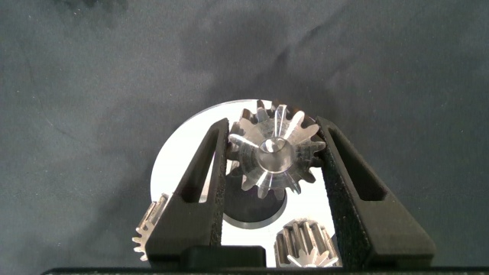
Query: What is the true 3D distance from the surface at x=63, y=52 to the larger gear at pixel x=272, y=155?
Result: 13.7cm.
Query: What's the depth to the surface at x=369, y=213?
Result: 7.3cm.
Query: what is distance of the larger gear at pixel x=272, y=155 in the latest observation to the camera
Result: 10.5cm.
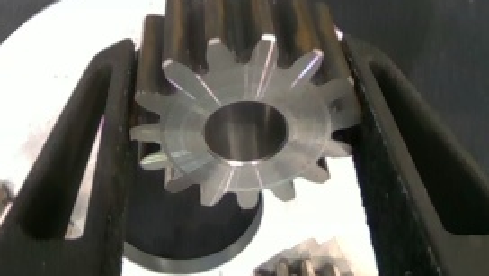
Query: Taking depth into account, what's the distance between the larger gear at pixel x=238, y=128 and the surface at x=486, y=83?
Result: 9.2cm.
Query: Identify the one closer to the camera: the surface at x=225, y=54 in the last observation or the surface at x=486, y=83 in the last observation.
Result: The surface at x=225, y=54 in the last observation.
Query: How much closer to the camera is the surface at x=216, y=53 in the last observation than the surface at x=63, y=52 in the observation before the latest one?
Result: 4.7cm.
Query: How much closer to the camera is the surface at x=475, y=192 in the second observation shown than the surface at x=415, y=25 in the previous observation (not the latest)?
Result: 5.1cm.
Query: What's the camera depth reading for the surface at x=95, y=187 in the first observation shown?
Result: 17.5cm.
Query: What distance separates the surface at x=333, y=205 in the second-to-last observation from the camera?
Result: 9.4cm.
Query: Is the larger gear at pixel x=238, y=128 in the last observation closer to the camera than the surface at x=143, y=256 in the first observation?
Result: Yes.
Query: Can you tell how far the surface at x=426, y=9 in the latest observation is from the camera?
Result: 16.0cm.
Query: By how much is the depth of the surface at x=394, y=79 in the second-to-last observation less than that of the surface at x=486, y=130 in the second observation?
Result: 2.9cm.
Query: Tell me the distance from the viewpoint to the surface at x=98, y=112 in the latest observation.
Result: 9.8cm.
